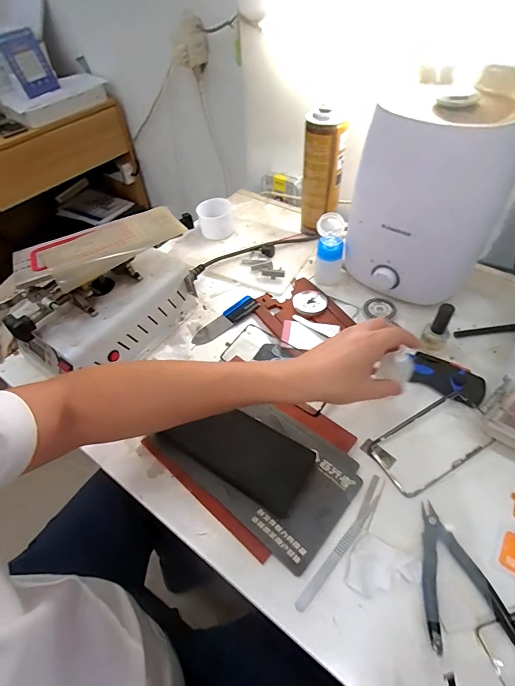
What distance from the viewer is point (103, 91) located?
1.12m

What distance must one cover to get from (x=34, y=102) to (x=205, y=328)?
41.08 inches

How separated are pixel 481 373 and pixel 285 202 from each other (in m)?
0.50

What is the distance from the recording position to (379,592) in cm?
34.2

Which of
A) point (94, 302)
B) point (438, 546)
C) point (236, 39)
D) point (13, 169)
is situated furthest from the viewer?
point (13, 169)

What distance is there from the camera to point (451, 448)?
42.5 cm

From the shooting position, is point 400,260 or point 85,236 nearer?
point 85,236

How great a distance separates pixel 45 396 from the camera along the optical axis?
33.0 cm

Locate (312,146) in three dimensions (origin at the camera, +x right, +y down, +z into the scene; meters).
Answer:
(0.085, -0.307, 0.583)

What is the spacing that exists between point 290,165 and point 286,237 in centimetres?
27.7

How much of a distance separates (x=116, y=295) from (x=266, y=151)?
56.3 cm

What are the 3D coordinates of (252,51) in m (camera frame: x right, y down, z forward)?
(-0.009, -0.510, 0.651)

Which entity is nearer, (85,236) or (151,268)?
(85,236)

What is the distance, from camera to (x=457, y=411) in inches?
17.80

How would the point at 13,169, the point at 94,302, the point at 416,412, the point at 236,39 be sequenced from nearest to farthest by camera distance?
1. the point at 416,412
2. the point at 94,302
3. the point at 236,39
4. the point at 13,169

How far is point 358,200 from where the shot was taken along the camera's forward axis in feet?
1.67

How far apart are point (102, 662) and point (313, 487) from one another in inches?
9.13

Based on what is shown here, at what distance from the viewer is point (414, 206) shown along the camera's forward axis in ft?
1.54

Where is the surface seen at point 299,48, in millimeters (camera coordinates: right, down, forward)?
(72, -510, 648)

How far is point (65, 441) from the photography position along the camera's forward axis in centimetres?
34.9

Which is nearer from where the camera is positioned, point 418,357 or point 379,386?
point 379,386

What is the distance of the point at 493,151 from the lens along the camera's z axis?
1.328 ft

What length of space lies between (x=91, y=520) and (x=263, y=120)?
2.772 feet
